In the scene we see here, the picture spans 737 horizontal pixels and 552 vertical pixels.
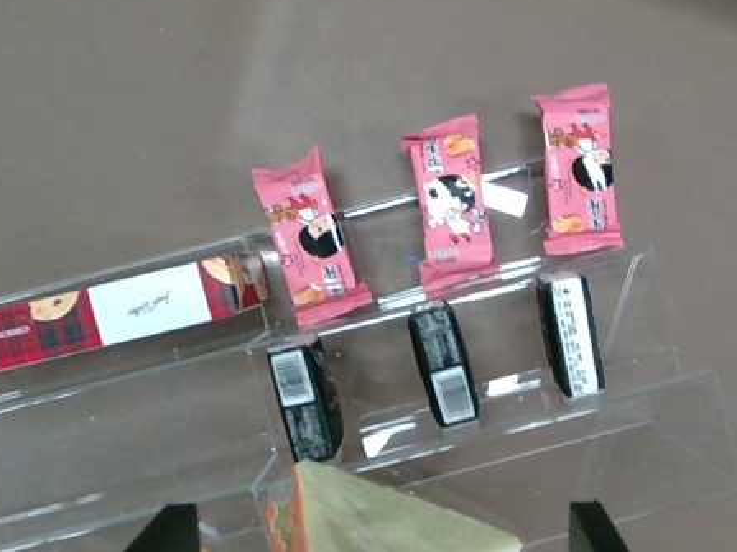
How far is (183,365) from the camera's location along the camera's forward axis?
53.3 cm

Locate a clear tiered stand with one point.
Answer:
(392,423)

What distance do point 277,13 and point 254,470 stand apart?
37.7 cm

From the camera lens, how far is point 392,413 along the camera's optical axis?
0.528 meters

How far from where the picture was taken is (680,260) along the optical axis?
1.664ft

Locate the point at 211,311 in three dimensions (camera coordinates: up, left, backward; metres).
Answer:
(-0.023, 0.102, -0.427)

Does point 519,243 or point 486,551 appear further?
point 519,243

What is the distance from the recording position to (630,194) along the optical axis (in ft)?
1.674

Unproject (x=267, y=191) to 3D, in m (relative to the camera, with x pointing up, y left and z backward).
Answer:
(0.061, 0.072, -0.469)

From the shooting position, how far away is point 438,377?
0.382 meters

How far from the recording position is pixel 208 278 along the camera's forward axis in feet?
1.395

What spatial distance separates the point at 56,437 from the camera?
21.48 inches

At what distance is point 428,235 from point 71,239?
302 mm

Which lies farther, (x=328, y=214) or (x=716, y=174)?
(x=716, y=174)

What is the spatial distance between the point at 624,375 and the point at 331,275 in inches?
10.18

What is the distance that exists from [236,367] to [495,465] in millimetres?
231

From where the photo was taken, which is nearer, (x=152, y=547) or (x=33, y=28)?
(x=152, y=547)

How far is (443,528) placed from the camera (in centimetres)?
35.1
